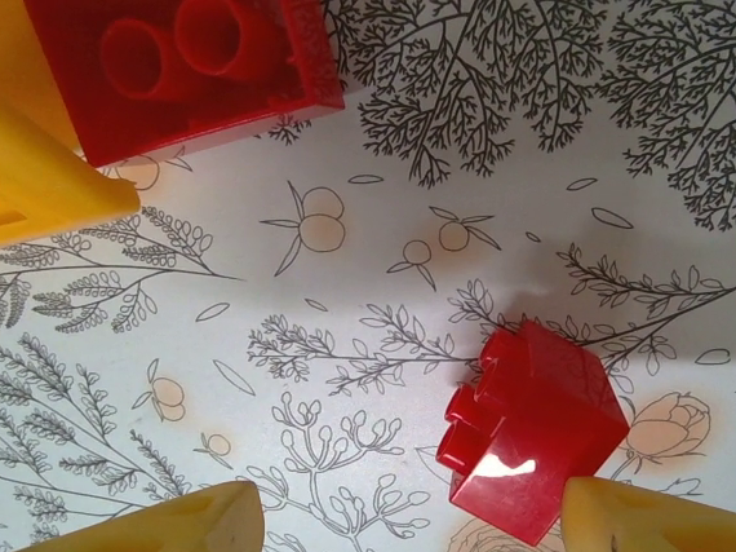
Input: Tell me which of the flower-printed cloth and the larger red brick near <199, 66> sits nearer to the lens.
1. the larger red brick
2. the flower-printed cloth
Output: 1
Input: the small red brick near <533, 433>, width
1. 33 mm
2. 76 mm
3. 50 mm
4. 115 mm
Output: 1
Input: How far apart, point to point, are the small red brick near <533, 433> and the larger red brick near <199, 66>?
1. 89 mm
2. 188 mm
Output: 1
